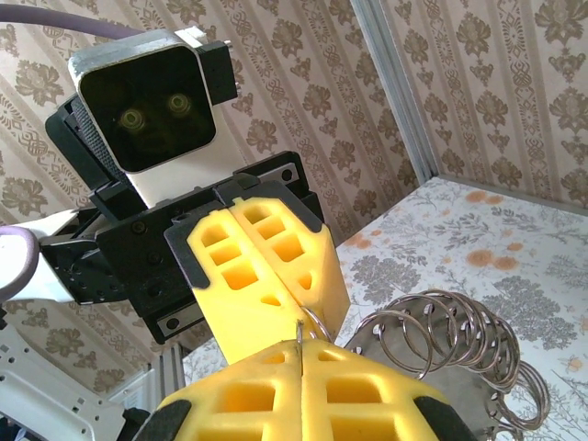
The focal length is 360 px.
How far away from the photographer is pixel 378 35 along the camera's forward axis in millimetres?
752

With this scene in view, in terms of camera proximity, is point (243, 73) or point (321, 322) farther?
point (243, 73)

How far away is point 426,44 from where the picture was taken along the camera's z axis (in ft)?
2.244

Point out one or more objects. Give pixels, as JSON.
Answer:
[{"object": "thin wire keyring", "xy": [317, 323]}, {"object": "coiled rings", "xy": [459, 344]}]

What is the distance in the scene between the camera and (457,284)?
1.869 feet

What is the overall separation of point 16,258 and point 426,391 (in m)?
0.298

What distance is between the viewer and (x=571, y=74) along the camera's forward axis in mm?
492

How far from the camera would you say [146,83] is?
125mm

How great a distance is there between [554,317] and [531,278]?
0.072 m

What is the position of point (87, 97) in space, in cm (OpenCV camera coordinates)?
(-6.9, -4.0, 11.7)

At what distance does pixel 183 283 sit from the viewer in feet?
0.537

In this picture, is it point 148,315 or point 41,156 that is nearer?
point 148,315

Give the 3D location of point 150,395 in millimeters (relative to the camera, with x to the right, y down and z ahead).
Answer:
(-290, 347, 703)

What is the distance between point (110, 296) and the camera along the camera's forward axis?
0.256m

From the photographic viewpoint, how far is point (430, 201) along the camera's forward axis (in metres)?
0.785

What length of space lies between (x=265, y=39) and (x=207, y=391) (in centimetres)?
73.8

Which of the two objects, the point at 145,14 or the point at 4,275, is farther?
the point at 145,14

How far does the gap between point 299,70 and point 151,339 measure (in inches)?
25.94
